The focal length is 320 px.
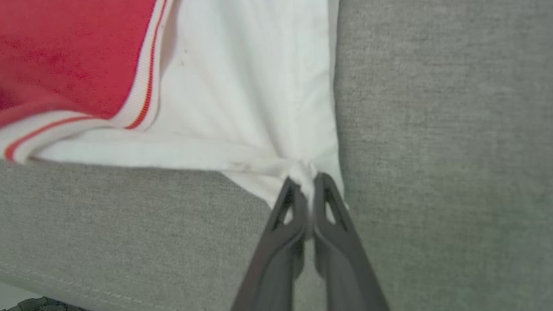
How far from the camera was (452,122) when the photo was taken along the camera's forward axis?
0.110 meters

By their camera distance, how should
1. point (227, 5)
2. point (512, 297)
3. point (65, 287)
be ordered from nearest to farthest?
point (512, 297) < point (227, 5) < point (65, 287)

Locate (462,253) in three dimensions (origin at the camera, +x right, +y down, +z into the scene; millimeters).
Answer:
(65, 34, 105)

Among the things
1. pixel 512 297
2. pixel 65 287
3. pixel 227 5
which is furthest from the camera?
pixel 65 287

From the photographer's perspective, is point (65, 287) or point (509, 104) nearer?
point (509, 104)

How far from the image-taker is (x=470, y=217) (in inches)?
4.13

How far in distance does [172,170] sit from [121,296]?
64 mm

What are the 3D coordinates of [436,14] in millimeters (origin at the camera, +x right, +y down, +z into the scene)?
(61, -54, 117)

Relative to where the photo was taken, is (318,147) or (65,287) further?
(65,287)

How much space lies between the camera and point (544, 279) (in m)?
0.096

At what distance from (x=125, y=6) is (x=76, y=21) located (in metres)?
0.031

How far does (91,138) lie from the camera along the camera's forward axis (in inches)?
6.09

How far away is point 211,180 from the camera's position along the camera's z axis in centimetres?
14.0

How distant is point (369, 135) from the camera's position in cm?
11.9

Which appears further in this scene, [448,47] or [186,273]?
[186,273]

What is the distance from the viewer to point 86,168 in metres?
0.164

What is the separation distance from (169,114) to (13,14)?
12.0cm

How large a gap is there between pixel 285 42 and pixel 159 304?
4.95 inches

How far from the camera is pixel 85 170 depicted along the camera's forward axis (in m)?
0.164

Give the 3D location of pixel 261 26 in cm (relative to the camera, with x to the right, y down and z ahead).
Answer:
(-0.6, -5.4, 13.4)

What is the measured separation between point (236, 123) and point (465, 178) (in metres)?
0.089

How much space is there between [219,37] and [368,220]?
9.5 cm

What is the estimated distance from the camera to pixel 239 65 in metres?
0.134
